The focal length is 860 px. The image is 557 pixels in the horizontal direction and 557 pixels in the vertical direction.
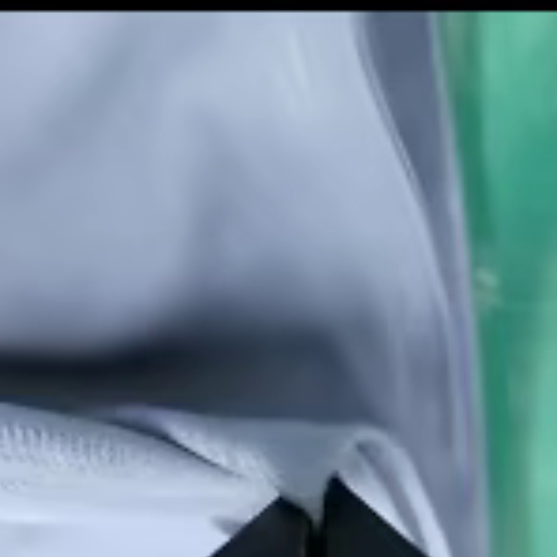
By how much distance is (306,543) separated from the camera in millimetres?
136

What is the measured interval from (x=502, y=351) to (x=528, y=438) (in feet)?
0.094

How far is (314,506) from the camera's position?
147mm

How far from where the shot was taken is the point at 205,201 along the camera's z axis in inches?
8.30

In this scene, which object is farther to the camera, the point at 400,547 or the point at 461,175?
the point at 461,175

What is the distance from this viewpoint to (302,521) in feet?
0.459

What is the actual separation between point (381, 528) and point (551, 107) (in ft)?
0.363

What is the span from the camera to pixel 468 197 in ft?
0.683

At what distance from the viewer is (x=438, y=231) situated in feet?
0.685

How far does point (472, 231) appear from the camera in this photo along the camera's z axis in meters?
0.212

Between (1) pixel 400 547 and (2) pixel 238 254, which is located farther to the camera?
(2) pixel 238 254

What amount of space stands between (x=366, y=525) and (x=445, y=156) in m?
0.097

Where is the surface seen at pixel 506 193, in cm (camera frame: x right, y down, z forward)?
(5.4, -2.0, 20.9)

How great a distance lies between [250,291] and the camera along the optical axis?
0.219 m

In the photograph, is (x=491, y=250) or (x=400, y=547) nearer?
(x=400, y=547)

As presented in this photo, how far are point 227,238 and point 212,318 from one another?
0.072 ft

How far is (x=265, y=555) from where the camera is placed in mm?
125

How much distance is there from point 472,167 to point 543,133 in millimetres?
17

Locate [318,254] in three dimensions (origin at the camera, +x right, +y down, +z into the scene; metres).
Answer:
(0.010, -0.006, 0.213)

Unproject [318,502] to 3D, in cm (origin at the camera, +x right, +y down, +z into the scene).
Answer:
(0.7, 3.9, 14.9)

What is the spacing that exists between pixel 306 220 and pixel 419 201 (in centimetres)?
2.7
